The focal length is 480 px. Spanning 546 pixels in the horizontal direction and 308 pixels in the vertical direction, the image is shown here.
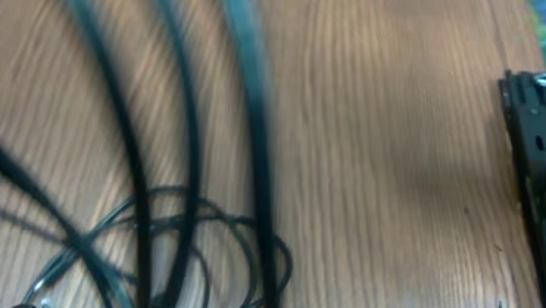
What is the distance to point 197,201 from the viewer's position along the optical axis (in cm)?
40.2

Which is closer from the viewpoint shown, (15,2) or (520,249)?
(520,249)

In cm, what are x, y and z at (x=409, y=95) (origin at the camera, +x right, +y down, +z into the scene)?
(13.7, -5.9, 48.1)

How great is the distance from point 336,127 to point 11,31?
34.4 cm

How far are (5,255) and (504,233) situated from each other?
407mm

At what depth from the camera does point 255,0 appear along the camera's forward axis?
538 mm

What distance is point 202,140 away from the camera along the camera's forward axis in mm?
435

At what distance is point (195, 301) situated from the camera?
14.08 inches

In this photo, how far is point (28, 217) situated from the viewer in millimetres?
384

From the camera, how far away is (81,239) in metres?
0.377

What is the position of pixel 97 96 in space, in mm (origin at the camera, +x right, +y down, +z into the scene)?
(-165, -54, 453)

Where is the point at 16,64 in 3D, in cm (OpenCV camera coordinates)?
(-24.9, -8.7, 46.7)

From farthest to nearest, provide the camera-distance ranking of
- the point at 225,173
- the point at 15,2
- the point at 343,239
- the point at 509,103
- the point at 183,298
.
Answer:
the point at 15,2
the point at 509,103
the point at 225,173
the point at 343,239
the point at 183,298

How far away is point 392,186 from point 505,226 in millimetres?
103

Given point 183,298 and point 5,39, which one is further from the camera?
point 5,39

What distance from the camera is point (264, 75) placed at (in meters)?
0.481

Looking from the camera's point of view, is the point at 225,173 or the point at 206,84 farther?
the point at 206,84

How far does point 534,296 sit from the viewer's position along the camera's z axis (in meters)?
0.378

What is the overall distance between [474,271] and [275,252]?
0.163 metres

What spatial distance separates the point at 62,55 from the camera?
18.77 inches

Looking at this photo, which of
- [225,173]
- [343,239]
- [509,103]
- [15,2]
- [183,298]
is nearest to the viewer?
[183,298]

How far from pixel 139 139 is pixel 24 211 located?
110 mm

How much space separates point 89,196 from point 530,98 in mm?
417
